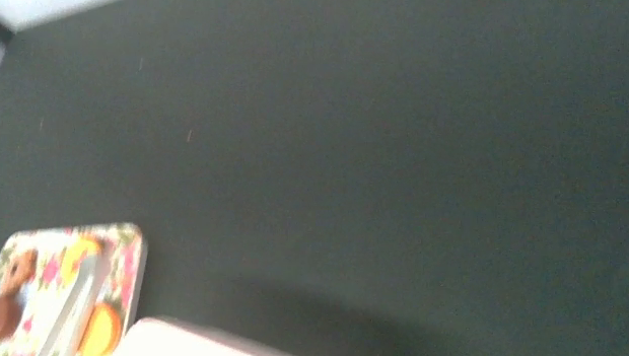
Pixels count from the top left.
The depth of pixel [582, 40] is 31.0 cm.
Of pixel [430, 283] and pixel [360, 27], the lower depth value goes to pixel [430, 283].
Of pixel [223, 16] and pixel [273, 248], the one with the larger depth is pixel [223, 16].
Weighing pixel [456, 195] against pixel [231, 97] for camera distance, the nearer is pixel [456, 195].
